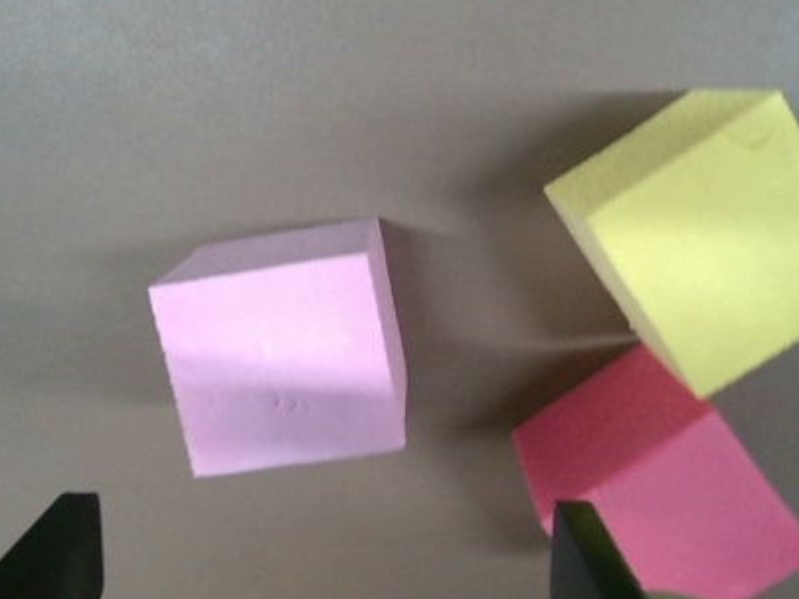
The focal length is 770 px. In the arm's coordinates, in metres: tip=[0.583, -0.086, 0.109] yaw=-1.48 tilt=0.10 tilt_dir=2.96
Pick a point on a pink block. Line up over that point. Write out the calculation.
Pink block: at (281, 346)
Going straight down, the gripper lands at: (345, 428)
Offset right in the image ≈ -0.017 m
Offset up in the image ≈ 0.025 m
Image right, in the arm's axes = (cos(yaw), sin(yaw)) = (cos(-1.48), sin(-1.48)) = (0.091, -0.996)
Image up, in the arm's axes = (-sin(yaw), cos(yaw)) = (0.996, 0.091)
Move = offset right * image right + offset up * image up = -0.017 * (0.091, -0.996) + 0.025 * (0.996, 0.091) = (0.023, 0.019) m
New position = tip + move = (0.583, -0.086) + (0.023, 0.019) = (0.606, -0.067) m
Length of the move = sqrt(0.023^2 + 0.019^2) = 0.030 m
Already lined up (within 0.02 m)? 0.030 >= 0.02, so no
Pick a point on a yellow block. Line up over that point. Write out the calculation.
Yellow block: at (716, 238)
Going straight down, the gripper lands at: (345, 428)
Offset right in the image ≈ 0.102 m
Offset up in the image ≈ 0.055 m
Image right, in the arm's axes = (cos(yaw), sin(yaw)) = (cos(-1.48), sin(-1.48)) = (0.091, -0.996)
Image up, in the arm's axes = (-sin(yaw), cos(yaw)) = (0.996, 0.091)
Move = offset right * image right + offset up * image up = 0.102 * (0.091, -0.996) + 0.055 * (0.996, 0.091) = (0.064, -0.097) m
New position = tip + move = (0.583, -0.086) + (0.064, -0.097) = (0.647, -0.183) m
Length of the move = sqrt(0.064^2 + (-0.097)^2) = 0.116 m
Already lined up (within 0.02 m)? 0.116 >= 0.02, so no
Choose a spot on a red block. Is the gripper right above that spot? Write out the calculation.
Red block: at (665, 483)
Going straight down, the gripper lands at: (345, 428)
Offset right in the image ≈ 0.094 m
Offset up in the image ≈ -0.019 m
Image right, in the arm's axes = (cos(yaw), sin(yaw)) = (cos(-1.48), sin(-1.48)) = (0.091, -0.996)
Image up, in the arm's axes = (-sin(yaw), cos(yaw)) = (0.996, 0.091)
Move = offset right * image right + offset up * image up = 0.094 * (0.091, -0.996) + (-0.019) * (0.996, 0.091) = (-0.010, -0.095) m
New position = tip + move = (0.583, -0.086) + (-0.010, -0.095) = (0.573, -0.181) m
Length of the move = sqrt((-0.010)^2 + (-0.095)^2) = 0.096 m
Lined up (within 0.02 m)? 0.096 >= 0.02, so no
